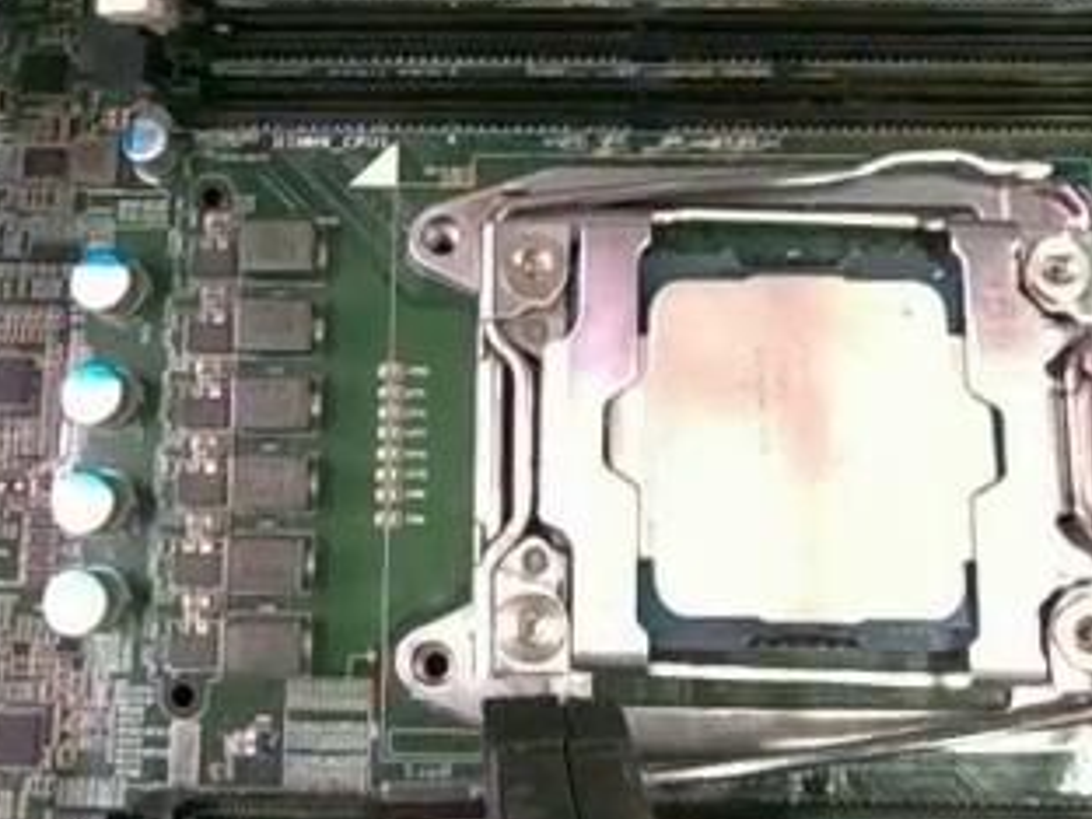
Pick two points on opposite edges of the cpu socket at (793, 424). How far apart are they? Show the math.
Real size: about 7.2 cm
Edges: (783, 168), (805, 727)
Apparent size = sqrt((805 - 783)^2 + (727 - 168)^2) = 559 px
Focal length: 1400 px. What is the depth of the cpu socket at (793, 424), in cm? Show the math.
Depth = focal length * real size / apparent size = 1400 * 7.2 / 559 = 18.0 cm
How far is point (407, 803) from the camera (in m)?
0.172
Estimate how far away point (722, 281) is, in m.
0.183
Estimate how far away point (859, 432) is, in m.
0.175
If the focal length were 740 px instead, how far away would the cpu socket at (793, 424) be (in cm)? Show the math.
Depth = focal length * real size / apparent size = 740 * 7.2 / 559 = 9.5 cm
